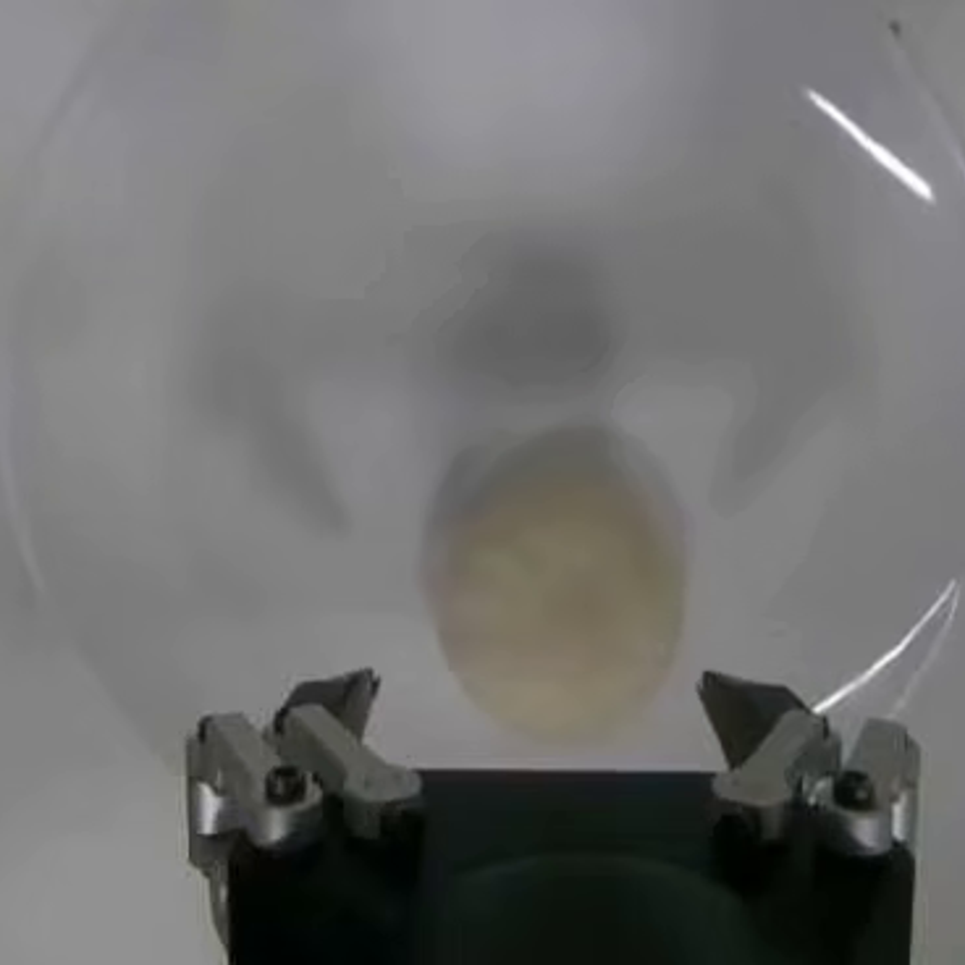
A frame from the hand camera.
From the image, the width of the bun is estimated at ten centimetres.
Measured from the camera, the bun is twenty-nine centimetres away.
